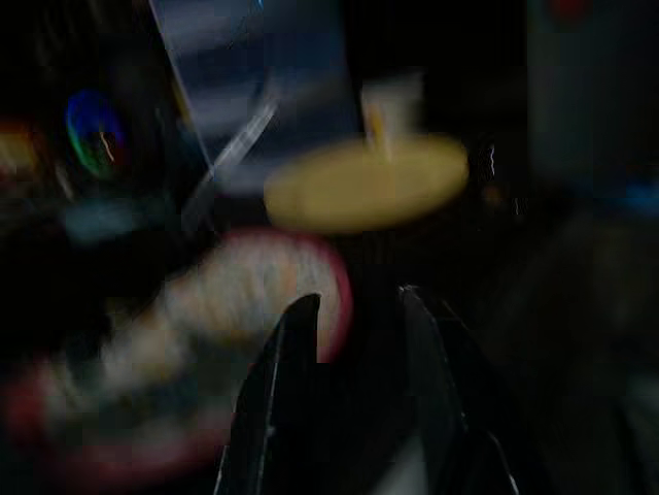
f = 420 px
How far back from the lens is the spot at (x=420, y=341)?
[A] 8.9 centimeters
[B] 4.8 centimeters
-> [A]
Tell me the distance between the spot at (x=420, y=341) and the spot at (x=237, y=120).
[A] 92.3 centimeters
[B] 50.8 centimeters
-> [B]
Next: the spot at (x=418, y=320) or the spot at (x=335, y=252), which is closer to the camera?
[A] the spot at (x=418, y=320)
[B] the spot at (x=335, y=252)
-> [A]
which one closer to camera, the spot at (x=430, y=243) or the spot at (x=150, y=411)?
[A] the spot at (x=430, y=243)
[B] the spot at (x=150, y=411)
-> [B]
What distance is the spot at (x=389, y=138) from the camera at?
[A] 33.8 centimeters
[B] 51.4 centimeters
-> [B]
Where along the depth axis is the spot at (x=237, y=120), counting from the camera?
[A] 25.6 centimeters
[B] 54.4 centimeters
[C] 12.0 centimeters
-> [B]
